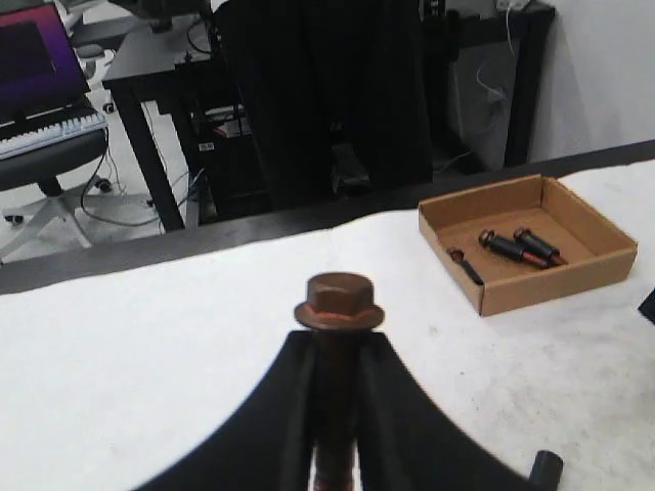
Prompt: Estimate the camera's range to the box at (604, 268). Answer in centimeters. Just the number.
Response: 46.1

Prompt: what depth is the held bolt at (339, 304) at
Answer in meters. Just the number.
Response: 0.108

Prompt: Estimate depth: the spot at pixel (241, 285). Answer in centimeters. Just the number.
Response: 53.4

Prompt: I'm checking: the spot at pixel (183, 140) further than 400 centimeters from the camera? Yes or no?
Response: No.

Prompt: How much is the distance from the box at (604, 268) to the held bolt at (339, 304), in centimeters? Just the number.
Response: 43.1

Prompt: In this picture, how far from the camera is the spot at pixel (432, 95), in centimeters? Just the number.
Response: 219.8

